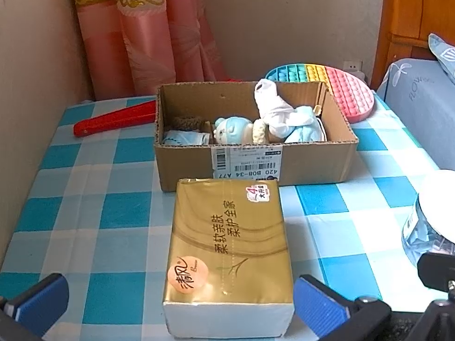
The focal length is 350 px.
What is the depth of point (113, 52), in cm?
64.2
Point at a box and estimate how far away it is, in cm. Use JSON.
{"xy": [227, 282], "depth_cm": 23.7}
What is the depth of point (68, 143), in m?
0.492
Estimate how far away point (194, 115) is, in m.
0.466
